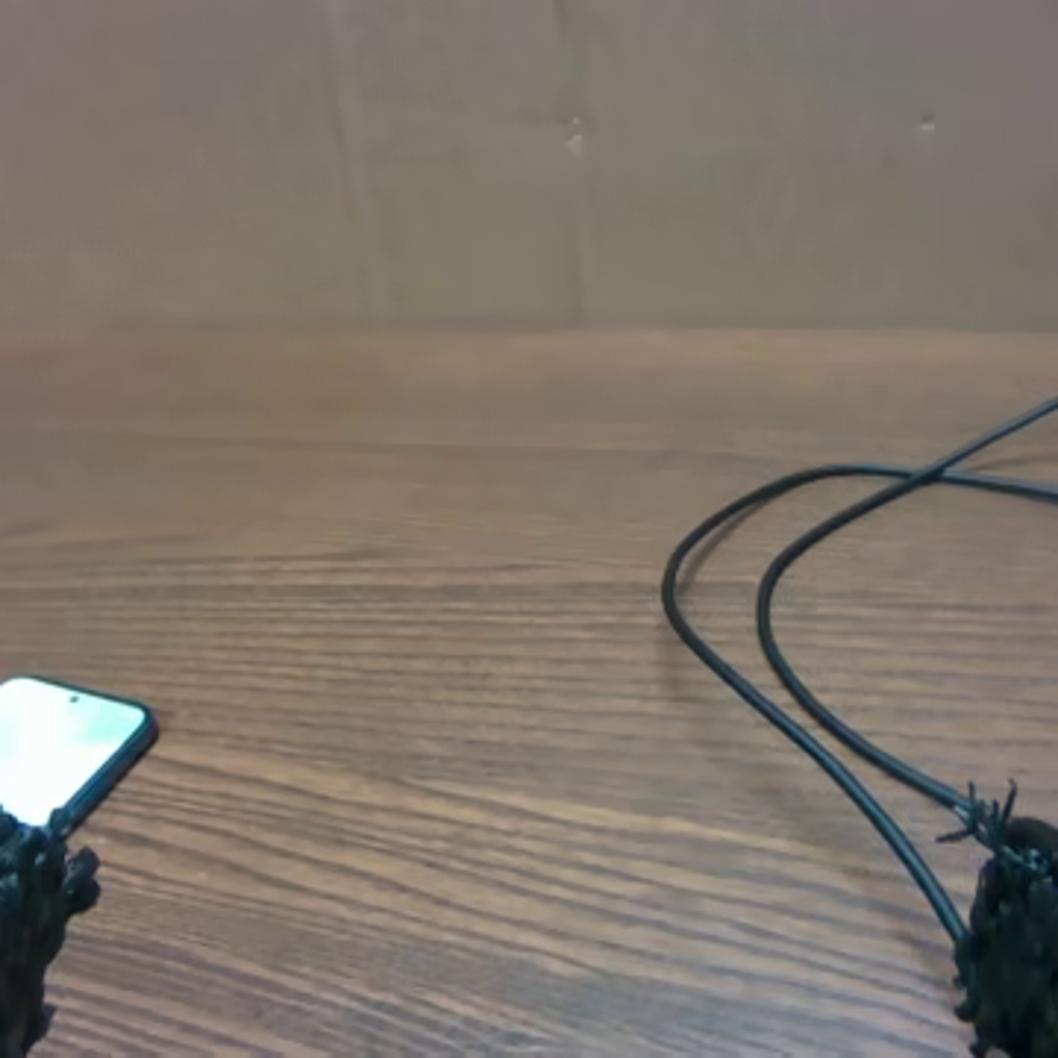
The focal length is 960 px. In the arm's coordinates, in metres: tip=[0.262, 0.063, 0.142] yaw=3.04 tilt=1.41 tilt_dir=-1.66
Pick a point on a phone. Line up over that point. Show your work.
Phone: pixel (48, 739)
Going straight down, the gripper lands: below the picture
Gap right in the picture ≈ -0.183 m
Gap up in the picture ≈ 0.173 m
Picture right, in the arm's axes = (cos(yaw), sin(yaw)) = (cos(3.04), sin(3.04)) = (-0.995, 0.101)
Picture up, in the arm's axes = (-sin(yaw), cos(yaw)) = (-0.101, -0.995)
Move = gap right × picture right + gap up × picture up = -0.183 × (-0.995, 0.101) + 0.173 × (-0.101, -0.995) = (0.165, -0.191) m
New position = tip + move = (0.262, 0.063) + (0.165, -0.191) = (0.427, -0.128) m
Distance to move = √(0.165² + (-0.191)²) = 0.252 m
Lined up before moving (within 0.02 m)? 0.252 ≥ 0.02, so no
